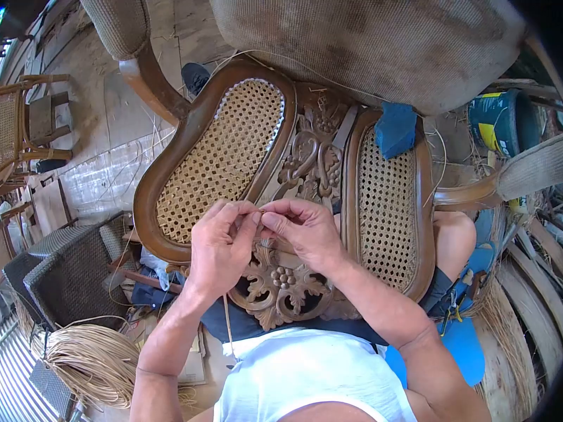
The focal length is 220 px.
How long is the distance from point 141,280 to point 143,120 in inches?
25.99

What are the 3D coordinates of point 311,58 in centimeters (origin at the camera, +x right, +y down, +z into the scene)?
(6.6, -29.8, 34.2)

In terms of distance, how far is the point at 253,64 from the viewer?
38.7 centimetres

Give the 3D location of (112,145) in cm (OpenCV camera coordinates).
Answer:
(-75.0, -31.6, 72.7)

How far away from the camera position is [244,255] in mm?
262

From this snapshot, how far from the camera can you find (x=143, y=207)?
1.016 feet

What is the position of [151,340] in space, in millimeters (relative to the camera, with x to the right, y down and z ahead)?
(-198, 202, 247)

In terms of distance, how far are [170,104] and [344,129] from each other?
348 millimetres

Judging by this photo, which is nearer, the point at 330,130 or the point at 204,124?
the point at 204,124

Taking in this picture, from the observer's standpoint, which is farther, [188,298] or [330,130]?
[330,130]

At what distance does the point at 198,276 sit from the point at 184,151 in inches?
8.69

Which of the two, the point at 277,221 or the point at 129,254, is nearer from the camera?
the point at 277,221

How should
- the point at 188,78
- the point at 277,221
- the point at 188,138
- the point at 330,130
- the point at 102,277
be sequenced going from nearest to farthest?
the point at 277,221 < the point at 188,138 < the point at 330,130 < the point at 188,78 < the point at 102,277

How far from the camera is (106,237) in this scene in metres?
0.895

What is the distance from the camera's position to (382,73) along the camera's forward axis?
31.9 centimetres

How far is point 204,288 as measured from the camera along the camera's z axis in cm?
23.7

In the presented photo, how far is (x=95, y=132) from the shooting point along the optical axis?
69.5cm

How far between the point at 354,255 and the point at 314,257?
0.561 feet

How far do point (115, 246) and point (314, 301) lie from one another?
1.101m

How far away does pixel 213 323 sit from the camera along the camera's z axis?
404mm

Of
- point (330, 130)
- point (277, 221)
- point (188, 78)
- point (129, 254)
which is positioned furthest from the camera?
point (129, 254)

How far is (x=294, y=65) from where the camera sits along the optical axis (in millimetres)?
375

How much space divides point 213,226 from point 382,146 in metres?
0.341
